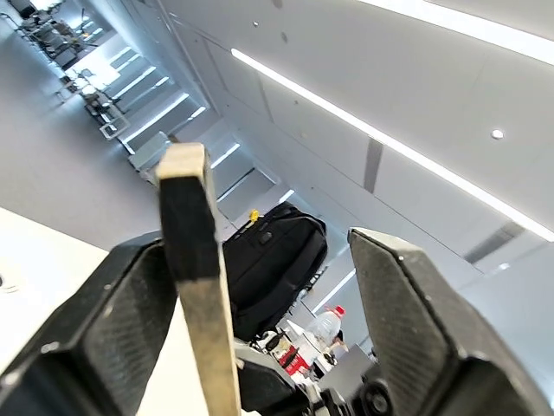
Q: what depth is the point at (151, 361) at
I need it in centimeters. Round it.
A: 7
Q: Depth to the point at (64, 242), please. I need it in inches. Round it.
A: 18
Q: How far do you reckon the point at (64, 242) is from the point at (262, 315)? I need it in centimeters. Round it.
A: 49
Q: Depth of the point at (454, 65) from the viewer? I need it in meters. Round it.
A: 1.75
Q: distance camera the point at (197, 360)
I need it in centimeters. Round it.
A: 8
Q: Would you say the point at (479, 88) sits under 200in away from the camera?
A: yes
